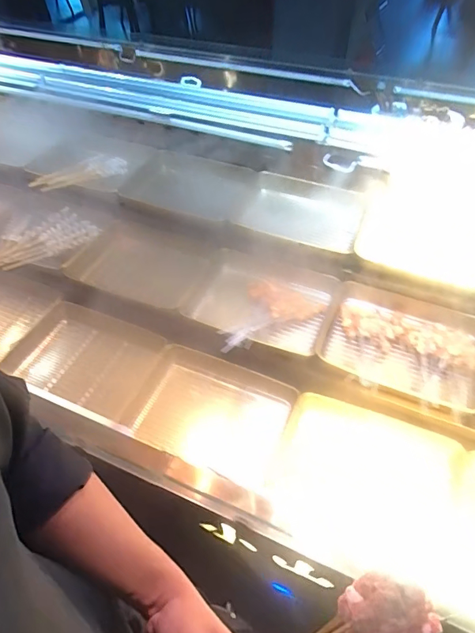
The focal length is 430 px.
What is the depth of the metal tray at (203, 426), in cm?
100.2
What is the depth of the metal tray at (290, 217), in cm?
130.5
